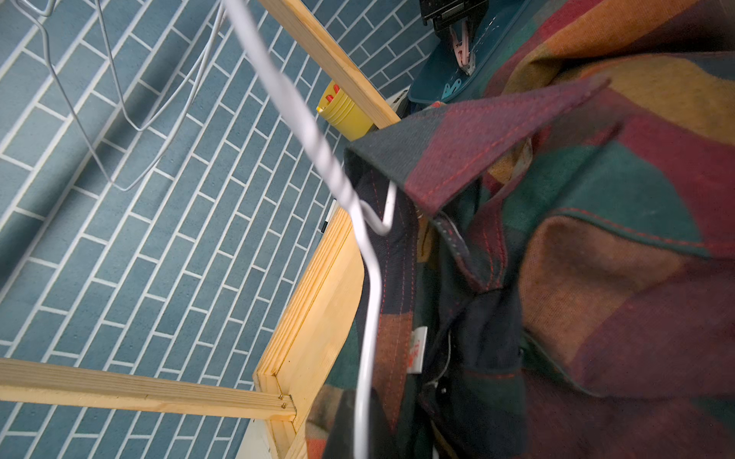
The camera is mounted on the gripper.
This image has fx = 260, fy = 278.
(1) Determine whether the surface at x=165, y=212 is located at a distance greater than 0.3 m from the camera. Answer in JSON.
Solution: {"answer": true}
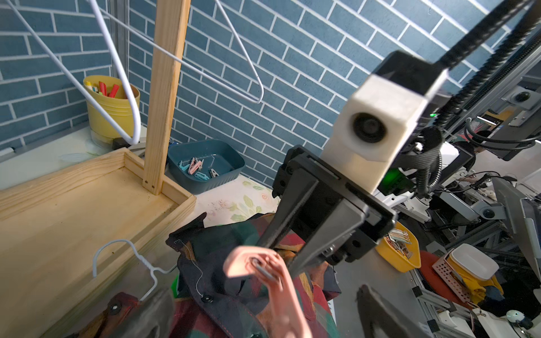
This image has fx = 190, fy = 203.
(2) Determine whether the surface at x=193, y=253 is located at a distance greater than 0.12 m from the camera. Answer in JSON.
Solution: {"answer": true}
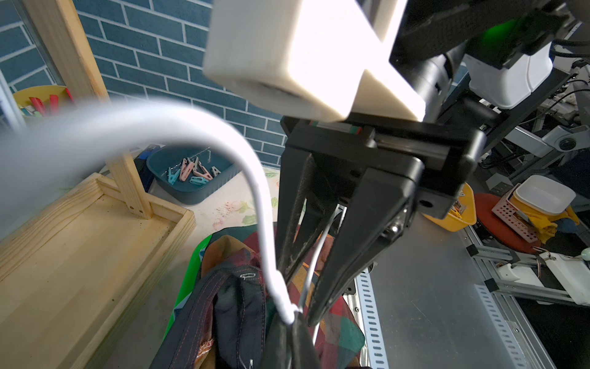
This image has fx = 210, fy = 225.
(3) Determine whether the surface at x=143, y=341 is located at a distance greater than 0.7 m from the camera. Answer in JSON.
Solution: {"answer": false}
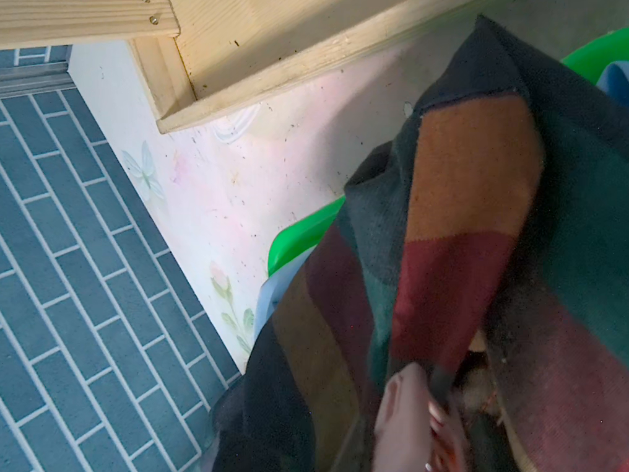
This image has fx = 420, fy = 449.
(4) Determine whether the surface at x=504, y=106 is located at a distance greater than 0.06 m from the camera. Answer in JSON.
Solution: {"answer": true}
